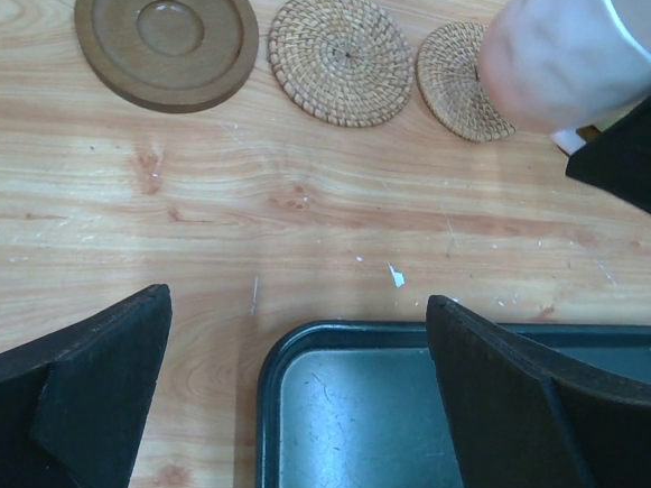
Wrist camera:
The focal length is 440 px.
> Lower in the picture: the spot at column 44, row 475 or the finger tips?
The spot at column 44, row 475 is lower in the picture.
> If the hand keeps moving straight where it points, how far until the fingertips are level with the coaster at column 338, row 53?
The coaster at column 338, row 53: 21.6 cm.
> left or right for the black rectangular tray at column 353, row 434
Right.
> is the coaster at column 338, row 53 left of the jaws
no
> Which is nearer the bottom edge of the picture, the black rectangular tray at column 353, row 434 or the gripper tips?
The black rectangular tray at column 353, row 434 is closer to the bottom edge than the gripper tips.
